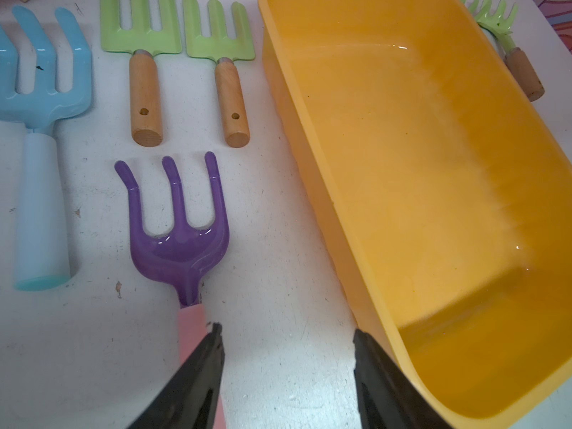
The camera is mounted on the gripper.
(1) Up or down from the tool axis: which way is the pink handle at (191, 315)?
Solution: down
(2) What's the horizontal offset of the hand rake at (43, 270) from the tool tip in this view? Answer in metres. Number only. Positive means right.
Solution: -0.15
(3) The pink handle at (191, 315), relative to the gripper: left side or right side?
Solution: left
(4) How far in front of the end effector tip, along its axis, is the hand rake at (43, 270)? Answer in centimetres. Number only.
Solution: 5
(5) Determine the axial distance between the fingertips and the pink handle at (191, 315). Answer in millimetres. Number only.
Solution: 51
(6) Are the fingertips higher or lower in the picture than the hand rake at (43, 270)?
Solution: lower
